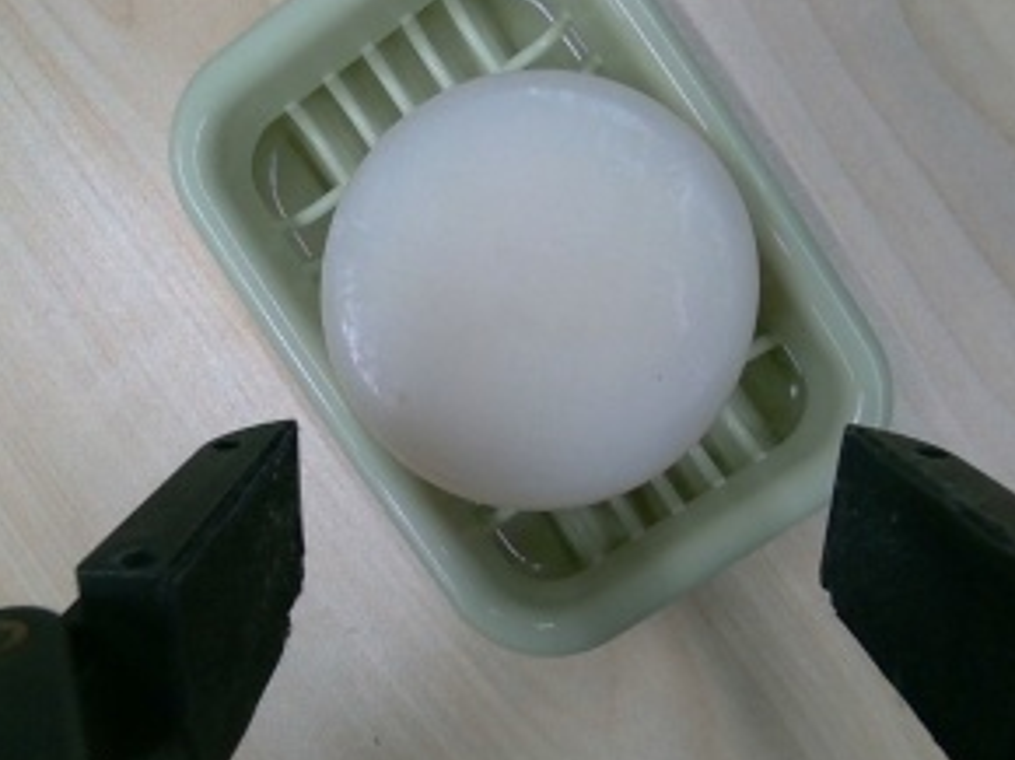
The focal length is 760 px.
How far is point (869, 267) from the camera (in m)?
0.15
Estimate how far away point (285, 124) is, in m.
0.14
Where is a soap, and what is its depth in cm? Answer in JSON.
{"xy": [544, 295], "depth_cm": 10.7}
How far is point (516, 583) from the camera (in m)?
0.14
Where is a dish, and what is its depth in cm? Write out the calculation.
Location: (838, 401)
Edges: (314, 407), (751, 128)
Span in pixels = sqrt((751 - 314)^2 + (407 - 128)^2) = 518 px
True span: about 8.6 cm
Distance from the camera = focal length * true span / span in pixels = 760 * 8.6 / 518 = 12.6 cm
